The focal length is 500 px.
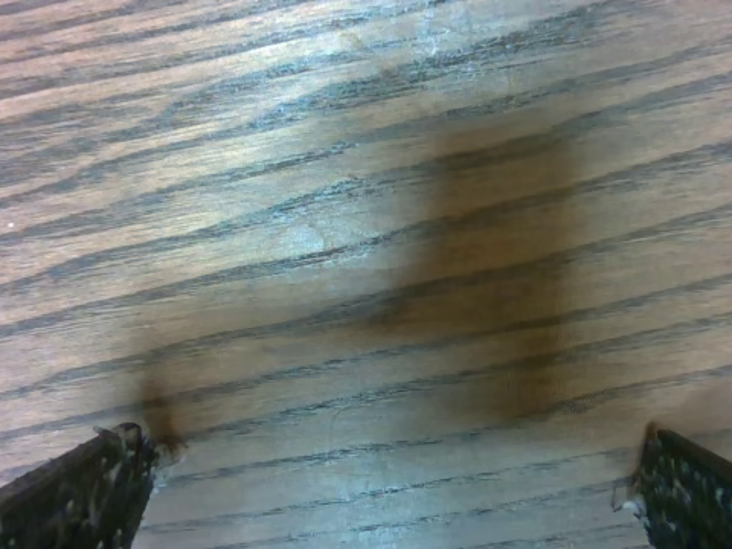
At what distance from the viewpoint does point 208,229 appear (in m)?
0.10

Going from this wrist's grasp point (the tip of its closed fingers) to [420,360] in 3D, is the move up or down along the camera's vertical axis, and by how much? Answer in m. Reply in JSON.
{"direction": "up", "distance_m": 0.018}

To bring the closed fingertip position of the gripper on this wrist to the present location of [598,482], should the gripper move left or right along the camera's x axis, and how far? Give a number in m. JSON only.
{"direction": "right", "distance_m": 0.040}

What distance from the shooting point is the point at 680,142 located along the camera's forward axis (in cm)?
8.1

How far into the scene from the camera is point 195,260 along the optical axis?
96mm

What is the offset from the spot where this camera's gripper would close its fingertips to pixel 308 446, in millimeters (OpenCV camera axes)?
(-19, 1, 7)

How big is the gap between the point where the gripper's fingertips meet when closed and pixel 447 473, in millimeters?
12

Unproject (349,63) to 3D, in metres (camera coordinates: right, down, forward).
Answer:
(-0.003, -0.036, 0.085)

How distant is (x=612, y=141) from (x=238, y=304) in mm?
74

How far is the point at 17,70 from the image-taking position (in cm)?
9.2

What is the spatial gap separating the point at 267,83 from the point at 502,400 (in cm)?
7.3

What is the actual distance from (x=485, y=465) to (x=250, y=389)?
0.05m

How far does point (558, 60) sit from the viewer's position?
0.08 m

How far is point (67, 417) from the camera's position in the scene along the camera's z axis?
4.21 inches

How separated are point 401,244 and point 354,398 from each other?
0.03 metres

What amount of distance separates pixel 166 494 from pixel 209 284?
0.158ft

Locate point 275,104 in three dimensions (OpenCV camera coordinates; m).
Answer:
(-0.016, -0.030, 0.088)

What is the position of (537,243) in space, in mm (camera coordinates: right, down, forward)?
(31, -6, 88)

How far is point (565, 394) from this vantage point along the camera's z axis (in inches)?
3.67

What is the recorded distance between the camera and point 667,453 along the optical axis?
0.08 m

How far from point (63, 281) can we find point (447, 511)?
0.09 meters

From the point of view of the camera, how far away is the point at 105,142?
0.09 m
